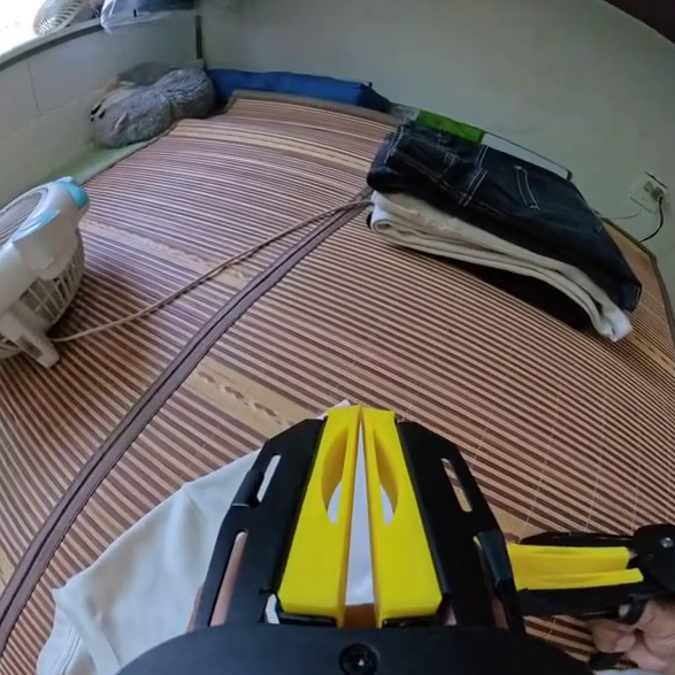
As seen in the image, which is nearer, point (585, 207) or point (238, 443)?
point (238, 443)

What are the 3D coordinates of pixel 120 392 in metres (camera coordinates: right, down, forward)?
(-0.343, 0.070, 0.441)

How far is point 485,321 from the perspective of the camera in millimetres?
572

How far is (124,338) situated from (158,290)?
0.118 meters

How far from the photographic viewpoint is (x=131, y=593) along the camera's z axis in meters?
0.248

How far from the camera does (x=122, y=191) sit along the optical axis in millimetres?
871

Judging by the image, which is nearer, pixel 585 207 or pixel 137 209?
pixel 585 207

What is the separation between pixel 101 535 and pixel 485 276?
808 mm

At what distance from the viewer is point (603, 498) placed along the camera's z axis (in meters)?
0.370

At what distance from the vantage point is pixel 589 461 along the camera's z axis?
1.344 feet

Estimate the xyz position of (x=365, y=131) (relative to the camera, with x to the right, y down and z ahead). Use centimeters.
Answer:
(9.9, -81.8, 117.1)

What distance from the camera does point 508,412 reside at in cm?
45.5

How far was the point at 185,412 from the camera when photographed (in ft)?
1.384

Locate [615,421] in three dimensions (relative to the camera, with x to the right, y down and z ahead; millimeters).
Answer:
(534, 128, 466)

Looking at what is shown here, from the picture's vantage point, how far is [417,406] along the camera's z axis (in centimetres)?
44.9

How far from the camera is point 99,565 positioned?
0.251 m

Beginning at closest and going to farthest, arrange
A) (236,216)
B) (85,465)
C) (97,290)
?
(85,465) < (97,290) < (236,216)

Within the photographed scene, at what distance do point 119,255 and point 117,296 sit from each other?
0.151 metres

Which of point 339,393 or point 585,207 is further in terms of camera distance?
point 585,207

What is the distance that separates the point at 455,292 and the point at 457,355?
15.9 cm

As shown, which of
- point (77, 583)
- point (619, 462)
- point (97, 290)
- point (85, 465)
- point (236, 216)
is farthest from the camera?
point (236, 216)

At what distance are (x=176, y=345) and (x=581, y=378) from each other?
73.3 cm

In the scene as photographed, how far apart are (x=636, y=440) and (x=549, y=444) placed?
0.829ft
